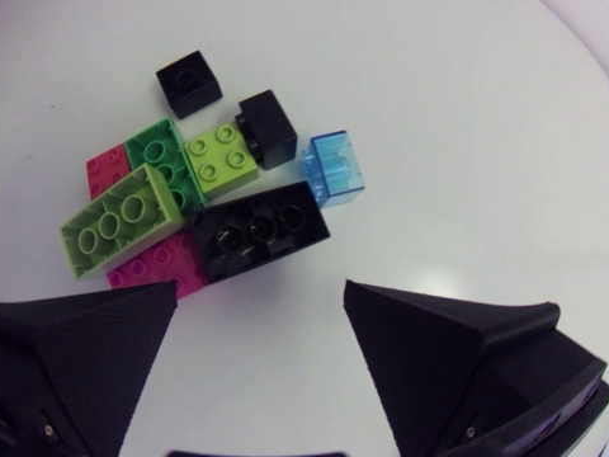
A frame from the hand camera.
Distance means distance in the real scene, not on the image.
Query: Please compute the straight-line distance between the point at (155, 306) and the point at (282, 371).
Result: about 12.5 cm
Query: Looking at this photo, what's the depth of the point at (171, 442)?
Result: about 13.3 cm
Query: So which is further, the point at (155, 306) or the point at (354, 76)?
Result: the point at (354, 76)
